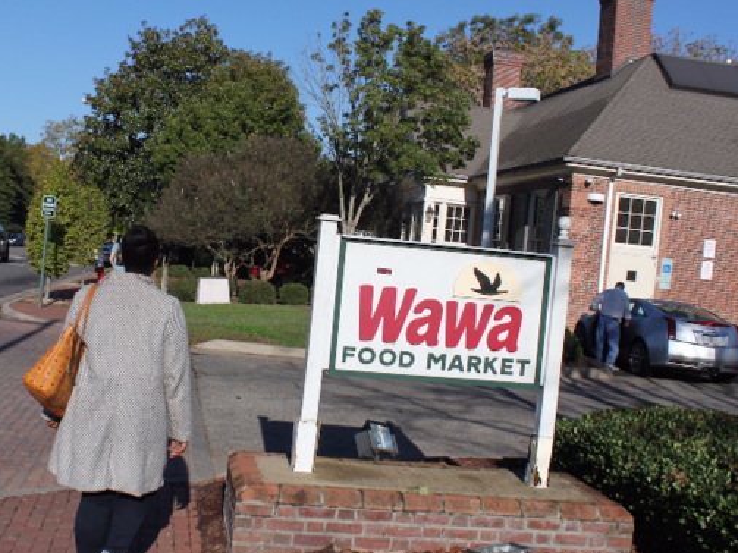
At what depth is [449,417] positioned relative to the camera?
373 inches

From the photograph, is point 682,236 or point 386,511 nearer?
point 386,511

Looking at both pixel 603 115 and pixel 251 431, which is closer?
pixel 251 431

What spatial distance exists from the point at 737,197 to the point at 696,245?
152cm

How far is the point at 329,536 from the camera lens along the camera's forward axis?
166 inches

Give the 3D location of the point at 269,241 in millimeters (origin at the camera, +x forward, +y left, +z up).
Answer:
(25731, 3074, 1086)

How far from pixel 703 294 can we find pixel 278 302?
36.3 feet

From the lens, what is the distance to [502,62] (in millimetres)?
27145

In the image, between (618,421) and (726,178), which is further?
(726,178)

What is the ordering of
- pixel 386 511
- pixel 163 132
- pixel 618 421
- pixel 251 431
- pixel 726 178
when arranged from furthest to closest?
1. pixel 163 132
2. pixel 726 178
3. pixel 251 431
4. pixel 618 421
5. pixel 386 511

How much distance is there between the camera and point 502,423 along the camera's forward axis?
940cm

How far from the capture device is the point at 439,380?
4.73 m

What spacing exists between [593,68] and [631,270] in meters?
24.3

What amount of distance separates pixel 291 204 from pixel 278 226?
954mm

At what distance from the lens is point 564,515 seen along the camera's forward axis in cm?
439

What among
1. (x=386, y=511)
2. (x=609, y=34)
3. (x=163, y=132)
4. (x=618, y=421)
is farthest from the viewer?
(x=163, y=132)

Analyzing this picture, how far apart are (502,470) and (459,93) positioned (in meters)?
16.9

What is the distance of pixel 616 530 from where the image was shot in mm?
4442

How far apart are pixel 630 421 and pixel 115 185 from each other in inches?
1333

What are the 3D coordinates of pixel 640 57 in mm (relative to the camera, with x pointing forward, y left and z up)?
(23314, -7497, 6046)

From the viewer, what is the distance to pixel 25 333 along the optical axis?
1451 cm

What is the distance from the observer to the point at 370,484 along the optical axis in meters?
4.46

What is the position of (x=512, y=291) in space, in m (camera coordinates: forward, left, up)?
(4.80, -0.82, -0.08)
